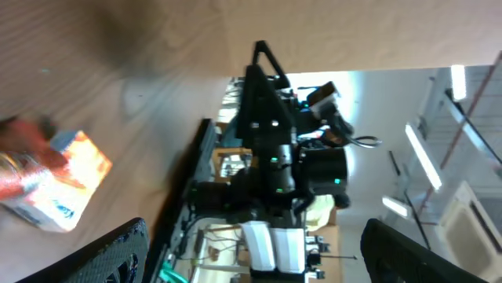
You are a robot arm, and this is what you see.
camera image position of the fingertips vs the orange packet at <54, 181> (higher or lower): Lower.
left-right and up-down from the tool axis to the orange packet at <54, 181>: 158 millimetres left / 45 millimetres down.
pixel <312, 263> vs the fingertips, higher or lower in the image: Lower.
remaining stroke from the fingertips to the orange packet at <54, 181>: 96 millimetres.
